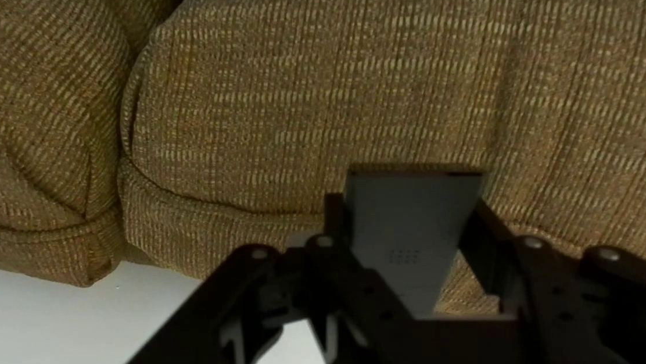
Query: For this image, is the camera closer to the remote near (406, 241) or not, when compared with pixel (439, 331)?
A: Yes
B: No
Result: B: No
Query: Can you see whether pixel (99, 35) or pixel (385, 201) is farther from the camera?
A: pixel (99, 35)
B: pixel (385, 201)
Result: A: pixel (99, 35)
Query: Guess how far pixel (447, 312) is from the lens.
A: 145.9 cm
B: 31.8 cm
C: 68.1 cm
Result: B: 31.8 cm
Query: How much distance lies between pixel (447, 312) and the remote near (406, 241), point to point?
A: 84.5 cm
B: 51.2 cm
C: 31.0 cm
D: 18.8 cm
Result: D: 18.8 cm
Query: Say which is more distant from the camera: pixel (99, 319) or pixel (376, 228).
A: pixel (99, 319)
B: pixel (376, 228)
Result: A: pixel (99, 319)
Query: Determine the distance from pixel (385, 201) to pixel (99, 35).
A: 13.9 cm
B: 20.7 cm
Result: B: 20.7 cm
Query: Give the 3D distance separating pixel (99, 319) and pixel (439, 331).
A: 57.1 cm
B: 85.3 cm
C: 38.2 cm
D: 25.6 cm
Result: C: 38.2 cm
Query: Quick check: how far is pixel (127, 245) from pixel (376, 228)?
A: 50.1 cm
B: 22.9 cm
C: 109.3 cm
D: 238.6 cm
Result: B: 22.9 cm
